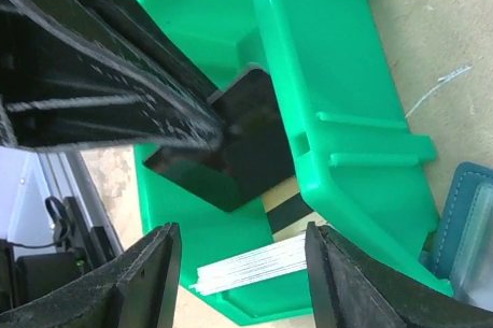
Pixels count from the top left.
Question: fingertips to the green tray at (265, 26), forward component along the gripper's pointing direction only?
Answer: 59 millimeters

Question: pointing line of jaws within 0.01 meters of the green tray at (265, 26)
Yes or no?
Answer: No

